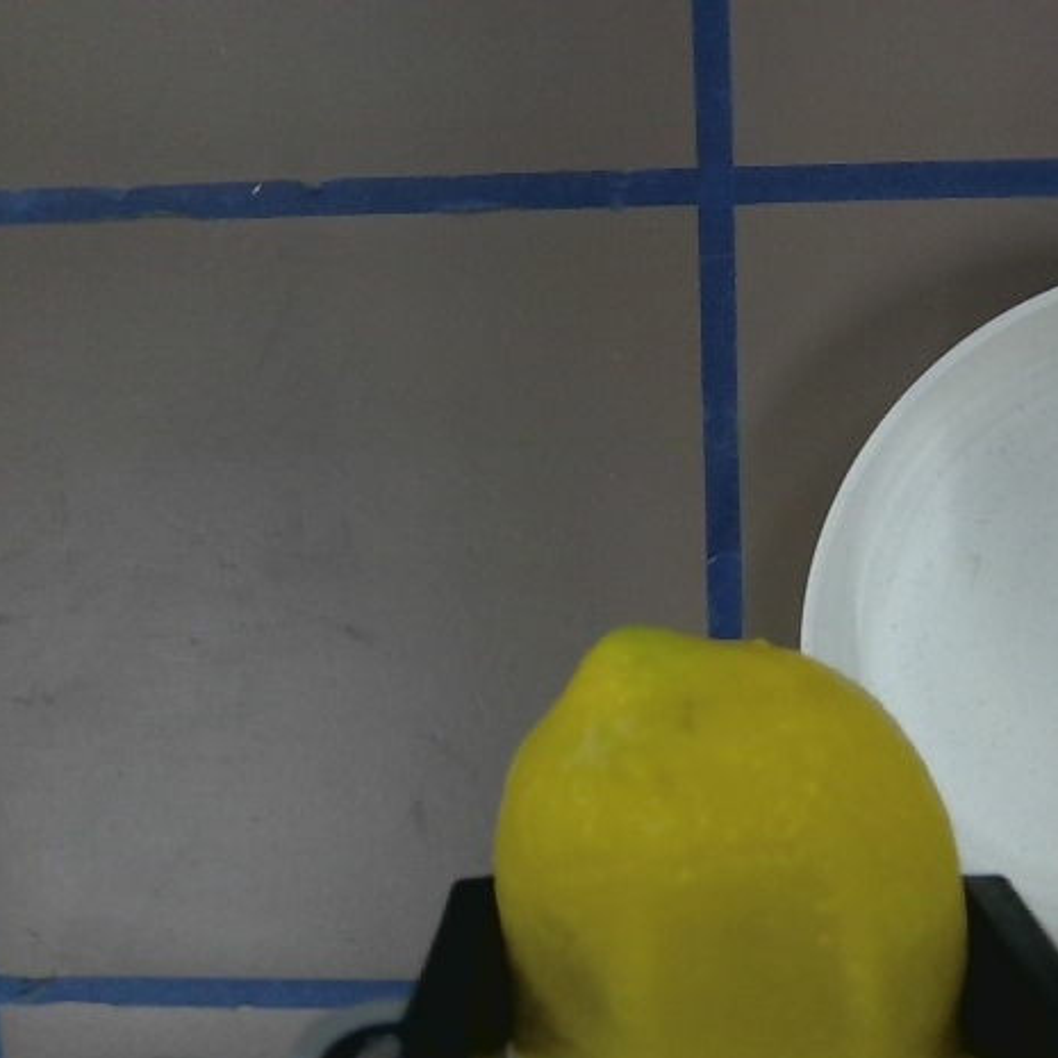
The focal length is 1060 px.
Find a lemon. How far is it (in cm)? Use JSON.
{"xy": [729, 888], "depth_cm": 12.6}
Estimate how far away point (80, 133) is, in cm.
29.5
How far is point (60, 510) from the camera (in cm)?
31.1
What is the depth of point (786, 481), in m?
0.299
